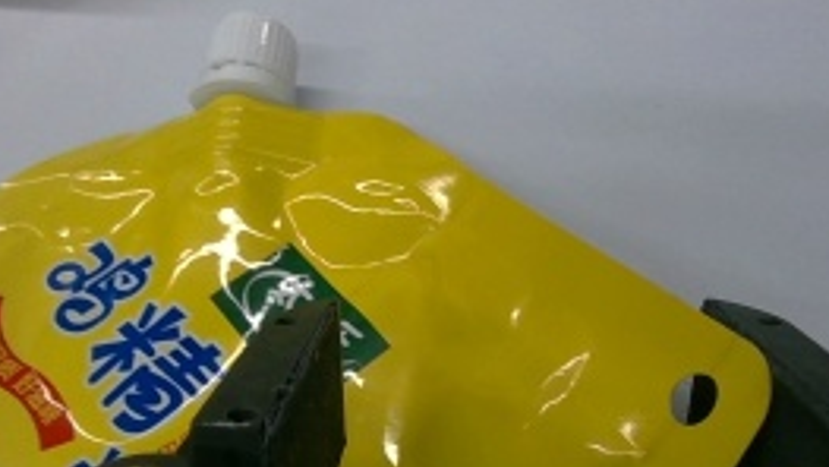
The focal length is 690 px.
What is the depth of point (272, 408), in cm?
7.0
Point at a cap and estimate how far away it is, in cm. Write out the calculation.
Position in the image: (253, 45)
Edge pixels: (209, 59), (294, 59)
Size in pixels = 294 - 209 = 85 px
Actual size ≈ 1.8 cm
Distance from the camera = focal length × actual size / size in pixels = 690 × 1.8 / 85 = 14.6 cm
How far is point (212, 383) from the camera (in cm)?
12.3
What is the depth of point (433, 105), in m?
0.159
